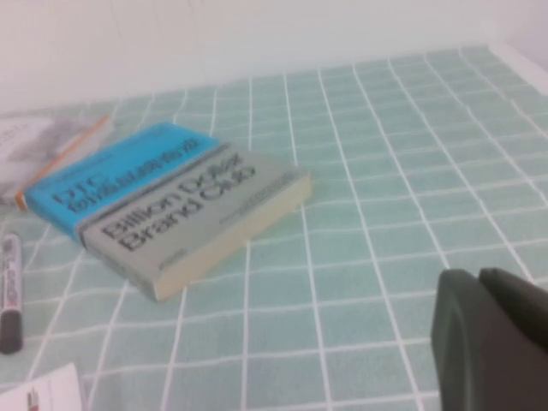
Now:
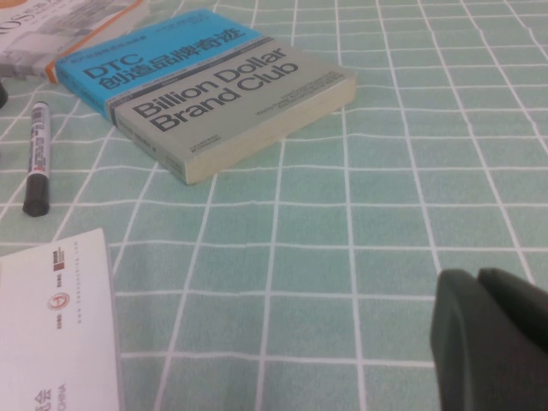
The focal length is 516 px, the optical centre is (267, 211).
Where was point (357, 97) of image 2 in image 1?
[314, 192]
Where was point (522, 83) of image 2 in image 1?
[466, 161]
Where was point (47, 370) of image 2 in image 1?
out of view
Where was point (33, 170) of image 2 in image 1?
[6, 307]
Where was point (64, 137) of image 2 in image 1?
[35, 266]
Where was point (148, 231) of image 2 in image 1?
[121, 357]
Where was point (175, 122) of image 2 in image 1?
[142, 239]
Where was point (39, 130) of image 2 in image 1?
[11, 263]
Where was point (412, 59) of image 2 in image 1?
[362, 148]
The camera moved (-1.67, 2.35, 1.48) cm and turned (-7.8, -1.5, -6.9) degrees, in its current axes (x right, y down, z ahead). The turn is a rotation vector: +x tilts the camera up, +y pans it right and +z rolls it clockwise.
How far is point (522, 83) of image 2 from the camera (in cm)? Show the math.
Same point in image 1: (466, 161)
Lens distortion: small
With the camera's turn undone = (466, 161) rotated by (7.8, 1.5, 6.9) degrees = (495, 114)
Parallax in y = 114 - 83 = 31 px
Pixels from centre = 114 - 211 = -97 px
Depth = (focal length * move down - pixels from centre * move ahead) / parallax = (516 * 2.35 - (-97) * 1.48) / 31 = (1212.6 - (-143.56)) / 31 = 1356.16 / 31 = 43.7 cm
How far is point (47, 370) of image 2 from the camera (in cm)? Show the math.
Same point in image 1: out of view, so can't triangulate
Depth by eye ≈ 24.7 cm
